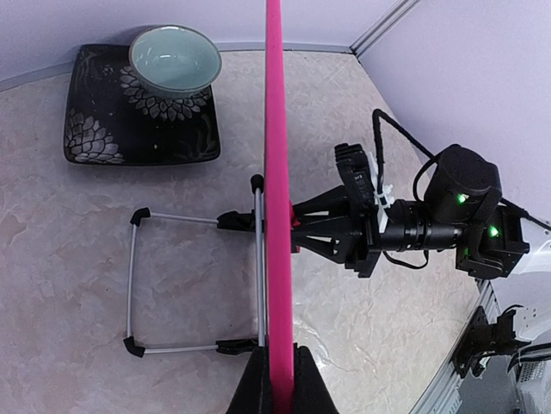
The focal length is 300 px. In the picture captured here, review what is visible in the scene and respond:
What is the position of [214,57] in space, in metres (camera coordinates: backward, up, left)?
(-0.362, 0.197, 0.081)

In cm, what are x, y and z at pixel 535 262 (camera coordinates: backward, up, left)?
(-26.2, -6.5, -30.5)

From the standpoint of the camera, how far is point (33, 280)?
235 millimetres

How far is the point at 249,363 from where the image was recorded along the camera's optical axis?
0.079 meters

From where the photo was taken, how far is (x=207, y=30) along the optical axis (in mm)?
442

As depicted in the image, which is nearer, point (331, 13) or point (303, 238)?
point (303, 238)

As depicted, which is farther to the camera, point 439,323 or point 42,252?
point 439,323

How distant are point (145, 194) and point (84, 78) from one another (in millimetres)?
179

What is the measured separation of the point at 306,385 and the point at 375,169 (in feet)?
0.712

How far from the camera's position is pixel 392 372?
1.366 ft

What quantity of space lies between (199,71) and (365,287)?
39.6 centimetres

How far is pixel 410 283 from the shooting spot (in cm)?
50.5

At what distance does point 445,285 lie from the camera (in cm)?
56.3

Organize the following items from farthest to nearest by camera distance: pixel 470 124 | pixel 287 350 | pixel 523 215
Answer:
pixel 470 124, pixel 523 215, pixel 287 350

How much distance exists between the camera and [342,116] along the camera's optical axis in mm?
573

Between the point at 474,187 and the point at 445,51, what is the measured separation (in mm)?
551

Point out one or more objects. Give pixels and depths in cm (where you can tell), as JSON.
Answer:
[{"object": "black patterned plate", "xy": [94, 129], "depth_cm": 31.1}, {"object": "wire stand", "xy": [195, 285]}, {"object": "green bowl", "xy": [175, 58], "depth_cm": 36.4}]

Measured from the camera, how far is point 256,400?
0.207ft
